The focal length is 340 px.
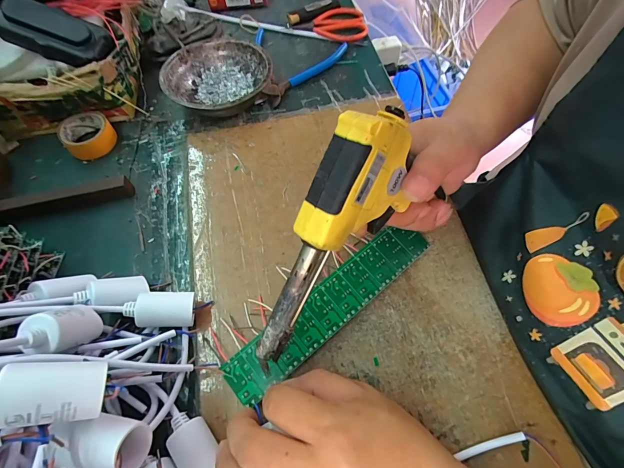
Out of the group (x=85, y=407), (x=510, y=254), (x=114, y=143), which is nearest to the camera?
(x=85, y=407)

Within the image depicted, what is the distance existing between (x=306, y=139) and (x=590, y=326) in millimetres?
302

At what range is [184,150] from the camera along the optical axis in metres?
0.395

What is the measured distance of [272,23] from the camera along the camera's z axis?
0.506m

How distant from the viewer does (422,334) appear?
0.284 meters

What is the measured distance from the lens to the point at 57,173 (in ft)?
1.269

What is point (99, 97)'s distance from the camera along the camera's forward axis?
388mm

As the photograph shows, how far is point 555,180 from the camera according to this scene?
0.825 ft

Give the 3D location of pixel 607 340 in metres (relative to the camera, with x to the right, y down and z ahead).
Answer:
(0.186, 0.067, 0.216)

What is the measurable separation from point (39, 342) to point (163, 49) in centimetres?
41.0

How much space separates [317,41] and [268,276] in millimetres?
359

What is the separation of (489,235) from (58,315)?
333 millimetres

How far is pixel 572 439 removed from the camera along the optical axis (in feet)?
0.790

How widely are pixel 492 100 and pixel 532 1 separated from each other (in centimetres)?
12.3

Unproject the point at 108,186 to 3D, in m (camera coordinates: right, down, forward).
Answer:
(-0.209, -0.049, 0.352)

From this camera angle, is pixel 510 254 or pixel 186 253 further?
pixel 186 253

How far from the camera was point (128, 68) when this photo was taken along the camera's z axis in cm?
40.6

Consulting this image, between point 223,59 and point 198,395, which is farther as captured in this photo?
point 223,59

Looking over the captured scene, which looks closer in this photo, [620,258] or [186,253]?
[620,258]

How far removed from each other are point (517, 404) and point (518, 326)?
0.058 meters

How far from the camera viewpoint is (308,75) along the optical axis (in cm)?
44.5

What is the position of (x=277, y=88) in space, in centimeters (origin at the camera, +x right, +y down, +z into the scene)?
(-4.3, -18.1, 42.8)

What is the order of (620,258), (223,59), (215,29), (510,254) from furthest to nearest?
1. (215,29)
2. (223,59)
3. (510,254)
4. (620,258)
